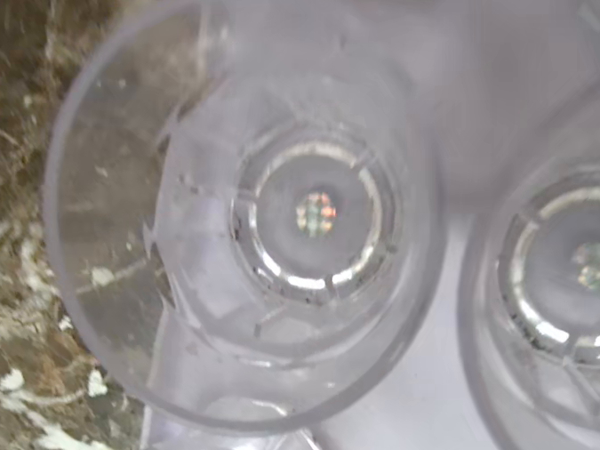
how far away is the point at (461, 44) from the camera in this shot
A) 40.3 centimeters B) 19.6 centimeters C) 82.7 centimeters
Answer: B
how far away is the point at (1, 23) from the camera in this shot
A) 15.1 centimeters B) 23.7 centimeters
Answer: B
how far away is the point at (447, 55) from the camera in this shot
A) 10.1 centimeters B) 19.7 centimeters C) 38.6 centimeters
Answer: B
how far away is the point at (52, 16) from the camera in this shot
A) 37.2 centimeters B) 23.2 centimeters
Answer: B
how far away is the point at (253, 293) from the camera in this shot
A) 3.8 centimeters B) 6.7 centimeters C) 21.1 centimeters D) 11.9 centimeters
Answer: C
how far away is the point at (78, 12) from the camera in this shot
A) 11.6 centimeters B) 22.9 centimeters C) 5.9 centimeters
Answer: B
